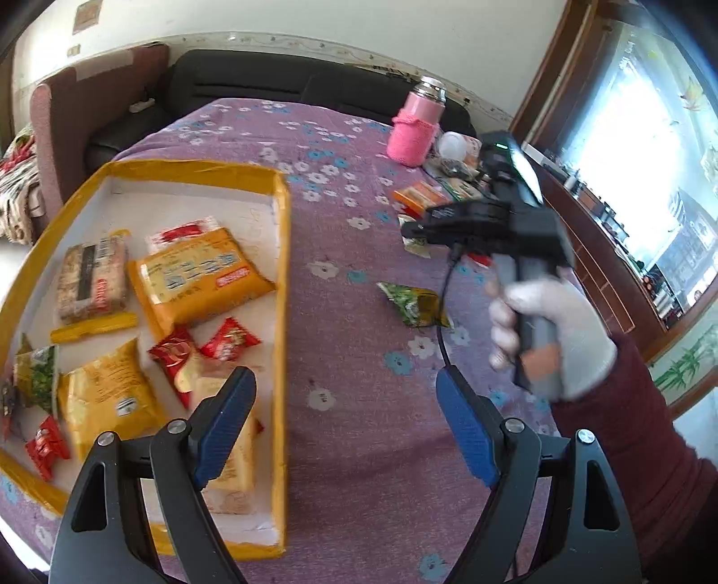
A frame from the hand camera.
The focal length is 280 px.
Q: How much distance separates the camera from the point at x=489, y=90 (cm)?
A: 128.6
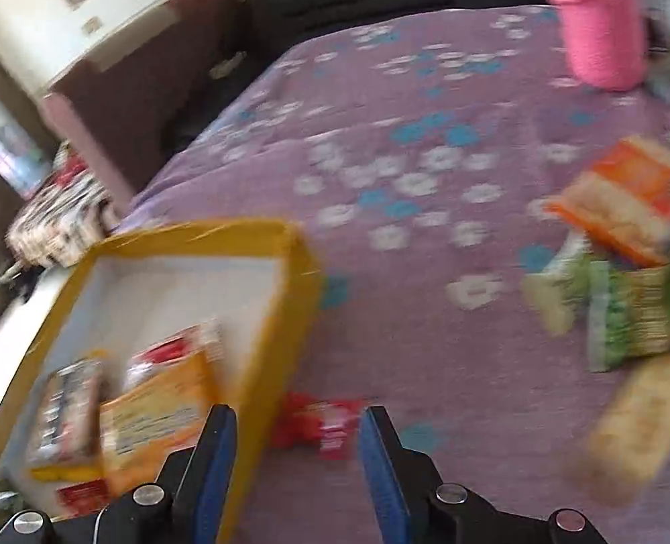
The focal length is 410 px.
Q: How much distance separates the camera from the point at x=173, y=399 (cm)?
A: 20.7
